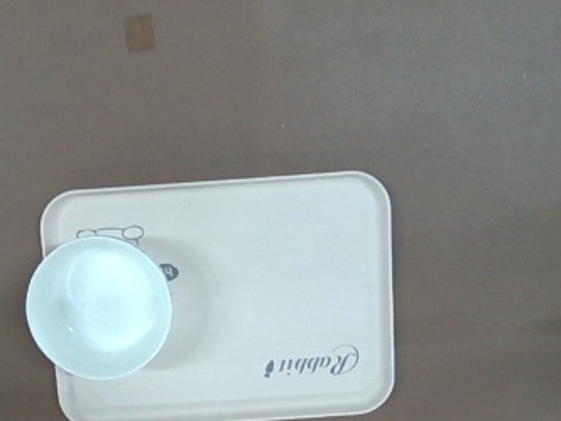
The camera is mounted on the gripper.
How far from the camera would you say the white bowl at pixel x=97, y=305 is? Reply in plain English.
I'd estimate 57.4 cm.
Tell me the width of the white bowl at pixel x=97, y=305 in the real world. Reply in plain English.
12.0 cm
